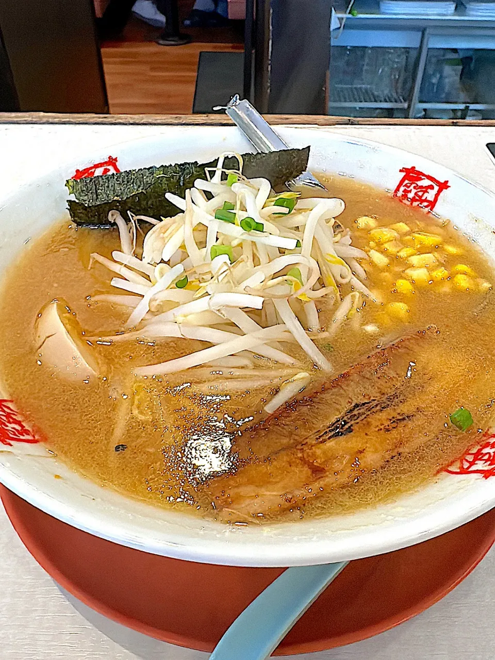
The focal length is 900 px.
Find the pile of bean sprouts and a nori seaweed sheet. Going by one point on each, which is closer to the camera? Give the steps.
Pile of bean sprouts: pixel (236, 275), depth ≈ 35.3 cm
Nori seaweed sheet: pixel (168, 180), depth ≈ 39.0 cm
Depths: 35.3 < 39.0
Closer: pile of bean sprouts
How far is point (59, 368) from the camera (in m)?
0.335
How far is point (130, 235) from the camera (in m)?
0.394
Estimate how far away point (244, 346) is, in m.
0.340
